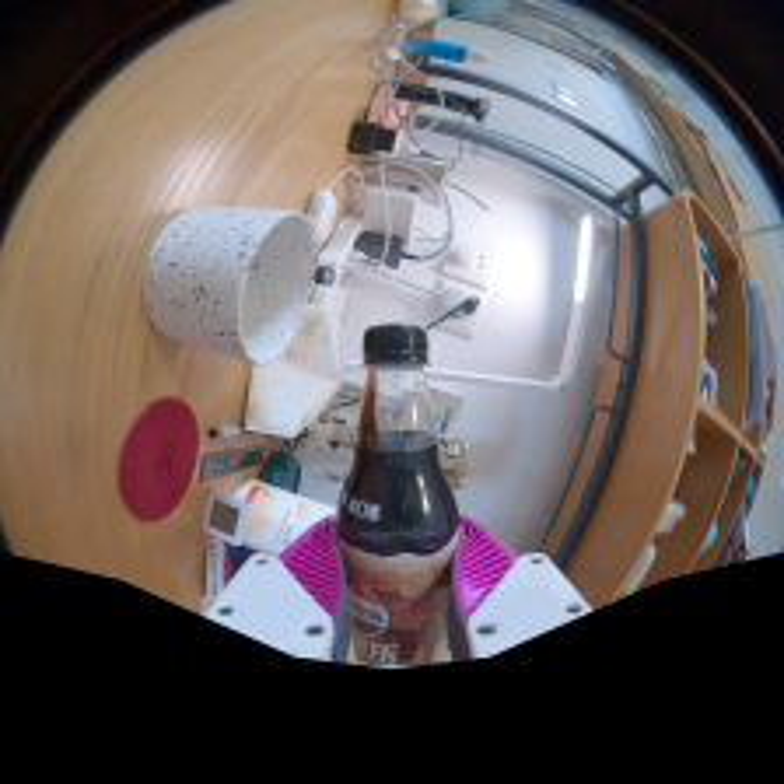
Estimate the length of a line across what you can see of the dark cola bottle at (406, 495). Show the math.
Real size ≈ 3.8 cm
Edges: (344, 495), (449, 495)
Size in pixels = 449 - 344 = 105 px
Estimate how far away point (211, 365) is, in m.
0.200
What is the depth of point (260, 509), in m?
0.281
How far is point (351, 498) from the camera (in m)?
0.106
